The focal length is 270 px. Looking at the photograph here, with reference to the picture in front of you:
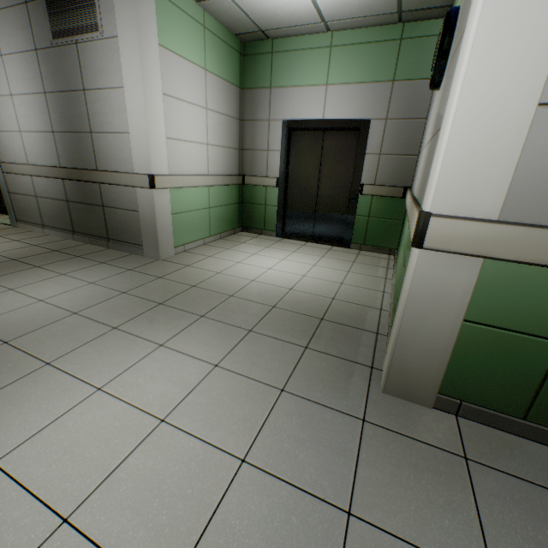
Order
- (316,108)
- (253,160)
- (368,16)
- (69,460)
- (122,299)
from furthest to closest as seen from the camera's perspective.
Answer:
(253,160) → (316,108) → (368,16) → (122,299) → (69,460)

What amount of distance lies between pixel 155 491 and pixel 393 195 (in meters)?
4.68

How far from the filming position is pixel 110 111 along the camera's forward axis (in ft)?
11.4

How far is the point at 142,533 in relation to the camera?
1.03 meters

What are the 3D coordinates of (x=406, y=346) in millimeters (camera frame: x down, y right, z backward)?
(425, 777, -1610)

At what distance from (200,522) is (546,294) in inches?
71.4

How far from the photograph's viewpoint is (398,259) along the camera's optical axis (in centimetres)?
348

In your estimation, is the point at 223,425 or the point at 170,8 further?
the point at 170,8

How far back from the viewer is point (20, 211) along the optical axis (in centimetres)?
497

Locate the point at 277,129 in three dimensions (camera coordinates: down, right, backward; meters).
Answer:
(-2.60, 0.07, -4.95)

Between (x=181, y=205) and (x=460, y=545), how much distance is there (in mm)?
4259

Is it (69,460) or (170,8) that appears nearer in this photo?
(69,460)

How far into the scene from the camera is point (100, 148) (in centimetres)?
372

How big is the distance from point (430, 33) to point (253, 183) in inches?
133

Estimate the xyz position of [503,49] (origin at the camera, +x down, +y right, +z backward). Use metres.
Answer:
(-0.89, 0.91, -1.08)

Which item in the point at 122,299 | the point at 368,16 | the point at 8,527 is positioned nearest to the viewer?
the point at 8,527

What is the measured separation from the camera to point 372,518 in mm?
1121

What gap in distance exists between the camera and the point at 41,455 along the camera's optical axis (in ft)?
4.20

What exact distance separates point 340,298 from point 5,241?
203 inches

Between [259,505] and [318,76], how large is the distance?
536cm

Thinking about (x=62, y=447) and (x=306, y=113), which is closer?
(x=62, y=447)

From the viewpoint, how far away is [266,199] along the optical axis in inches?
215

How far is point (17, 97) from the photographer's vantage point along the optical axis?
4062 mm
